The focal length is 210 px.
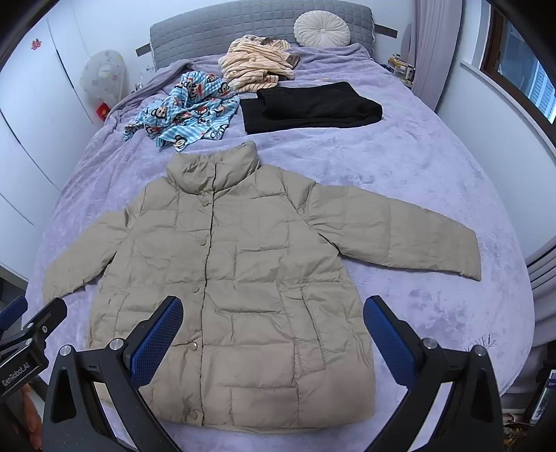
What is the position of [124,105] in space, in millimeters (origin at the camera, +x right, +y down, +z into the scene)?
(-852, -763, 840)

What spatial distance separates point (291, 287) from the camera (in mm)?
361

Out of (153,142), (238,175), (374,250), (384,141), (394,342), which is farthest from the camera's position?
(153,142)

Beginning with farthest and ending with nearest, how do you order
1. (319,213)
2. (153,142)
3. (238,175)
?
(153,142), (238,175), (319,213)

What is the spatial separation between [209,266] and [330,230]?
23.6 centimetres

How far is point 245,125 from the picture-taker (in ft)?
1.931

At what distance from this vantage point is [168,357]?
291mm

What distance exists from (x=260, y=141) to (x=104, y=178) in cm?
56.7

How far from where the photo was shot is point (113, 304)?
33.9 centimetres

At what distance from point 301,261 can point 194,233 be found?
233 mm

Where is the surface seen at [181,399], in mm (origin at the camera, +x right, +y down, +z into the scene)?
(-143, 256, 246)

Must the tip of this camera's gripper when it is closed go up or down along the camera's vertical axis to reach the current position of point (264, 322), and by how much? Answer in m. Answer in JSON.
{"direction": "down", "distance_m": 0.098}

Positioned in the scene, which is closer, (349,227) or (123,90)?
(349,227)

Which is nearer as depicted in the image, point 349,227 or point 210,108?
point 349,227

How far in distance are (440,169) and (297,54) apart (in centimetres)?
96.1

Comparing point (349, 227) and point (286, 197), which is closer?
point (349, 227)

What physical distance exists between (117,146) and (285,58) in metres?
0.918

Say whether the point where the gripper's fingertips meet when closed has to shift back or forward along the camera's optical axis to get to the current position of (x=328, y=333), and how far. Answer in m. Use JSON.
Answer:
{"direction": "forward", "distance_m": 0.184}

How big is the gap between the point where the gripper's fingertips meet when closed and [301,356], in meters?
0.224

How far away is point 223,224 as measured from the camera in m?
0.442

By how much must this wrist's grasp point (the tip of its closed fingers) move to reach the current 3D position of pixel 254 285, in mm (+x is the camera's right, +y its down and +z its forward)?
(-31, 45, 235)

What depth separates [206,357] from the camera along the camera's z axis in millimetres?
297

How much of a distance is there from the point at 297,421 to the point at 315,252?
29.0 centimetres

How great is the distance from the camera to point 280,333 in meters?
0.314

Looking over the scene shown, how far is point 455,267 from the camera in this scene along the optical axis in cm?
33.2

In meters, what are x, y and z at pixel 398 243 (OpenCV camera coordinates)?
(0.247, 0.011, 0.369)

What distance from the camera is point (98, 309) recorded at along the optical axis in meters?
0.329
